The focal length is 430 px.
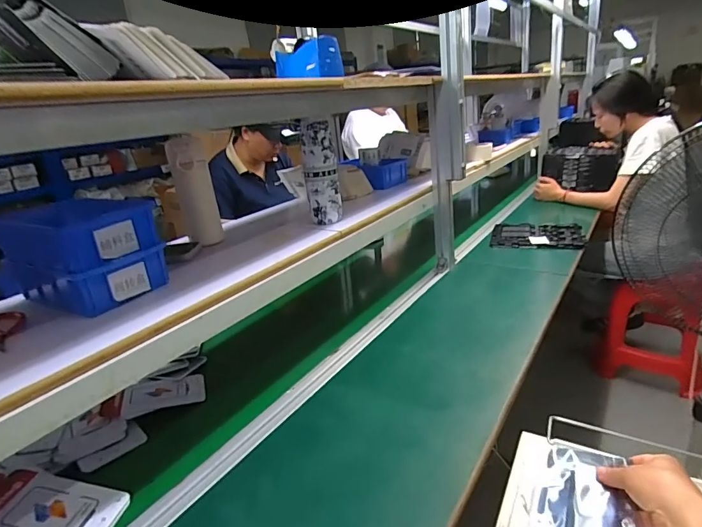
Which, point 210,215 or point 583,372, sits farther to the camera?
point 583,372

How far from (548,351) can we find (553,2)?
1407 mm

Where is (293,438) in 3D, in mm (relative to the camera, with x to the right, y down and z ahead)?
(-82, 252, 617)

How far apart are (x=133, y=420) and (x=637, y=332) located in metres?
1.87

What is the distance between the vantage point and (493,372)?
0.72m

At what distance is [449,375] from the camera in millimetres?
708

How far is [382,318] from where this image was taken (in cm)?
91.1

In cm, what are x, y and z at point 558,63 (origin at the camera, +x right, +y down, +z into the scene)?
(88.9, -85.6, 177.9)

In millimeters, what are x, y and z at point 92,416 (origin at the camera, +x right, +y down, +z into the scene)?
(-407, 241, 693)

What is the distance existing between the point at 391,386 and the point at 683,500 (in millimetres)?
384

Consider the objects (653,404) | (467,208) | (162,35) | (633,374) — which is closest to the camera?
(162,35)

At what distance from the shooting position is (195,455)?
2.043 feet

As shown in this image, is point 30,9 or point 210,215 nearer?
point 30,9

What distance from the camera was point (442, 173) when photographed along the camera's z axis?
1056 millimetres

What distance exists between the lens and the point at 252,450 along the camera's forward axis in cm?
61.7

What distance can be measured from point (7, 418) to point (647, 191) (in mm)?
1847

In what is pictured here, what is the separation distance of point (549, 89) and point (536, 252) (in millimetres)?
1026

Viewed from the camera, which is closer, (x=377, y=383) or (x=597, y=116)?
(x=377, y=383)

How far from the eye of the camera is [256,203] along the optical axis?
1609 millimetres

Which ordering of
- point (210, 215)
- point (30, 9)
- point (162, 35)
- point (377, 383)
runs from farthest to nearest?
point (210, 215) → point (377, 383) → point (162, 35) → point (30, 9)

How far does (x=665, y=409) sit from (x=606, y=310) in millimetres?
400

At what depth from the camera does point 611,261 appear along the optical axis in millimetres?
1557

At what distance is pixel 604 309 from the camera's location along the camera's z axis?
64.89 inches
